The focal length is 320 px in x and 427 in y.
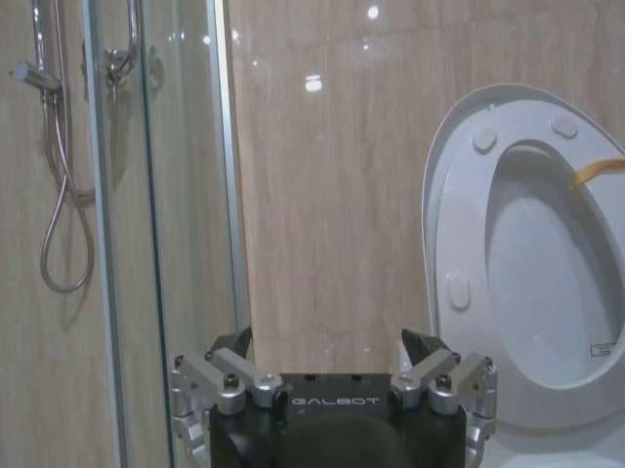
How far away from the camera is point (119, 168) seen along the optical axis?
420 mm

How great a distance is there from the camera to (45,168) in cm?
94.0

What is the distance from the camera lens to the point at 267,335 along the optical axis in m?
0.854

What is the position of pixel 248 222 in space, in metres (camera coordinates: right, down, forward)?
(-0.185, -0.031, 0.878)

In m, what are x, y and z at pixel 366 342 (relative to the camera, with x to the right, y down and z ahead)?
(0.136, 0.208, 0.833)

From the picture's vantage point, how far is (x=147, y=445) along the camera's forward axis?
0.481 meters

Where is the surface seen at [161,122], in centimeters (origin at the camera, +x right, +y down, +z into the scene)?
(-26.4, -14.9, 54.2)

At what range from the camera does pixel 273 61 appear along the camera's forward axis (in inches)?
35.33

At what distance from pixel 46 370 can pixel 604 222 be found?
1343 millimetres

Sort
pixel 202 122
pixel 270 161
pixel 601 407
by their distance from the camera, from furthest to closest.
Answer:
pixel 270 161, pixel 202 122, pixel 601 407

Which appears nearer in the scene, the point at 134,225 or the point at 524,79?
the point at 134,225

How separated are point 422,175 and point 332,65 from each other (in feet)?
1.114

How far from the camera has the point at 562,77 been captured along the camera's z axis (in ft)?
2.744

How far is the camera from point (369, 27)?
2.902 feet

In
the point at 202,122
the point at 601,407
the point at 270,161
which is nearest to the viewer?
the point at 601,407

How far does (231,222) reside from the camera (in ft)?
2.810

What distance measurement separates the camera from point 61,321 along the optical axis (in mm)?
914

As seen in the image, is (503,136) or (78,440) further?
(78,440)

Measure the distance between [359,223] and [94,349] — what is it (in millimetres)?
804

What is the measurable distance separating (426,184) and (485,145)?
0.112 m

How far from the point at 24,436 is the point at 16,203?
51.1cm

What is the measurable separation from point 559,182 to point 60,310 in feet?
4.110

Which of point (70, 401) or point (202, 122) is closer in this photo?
point (202, 122)
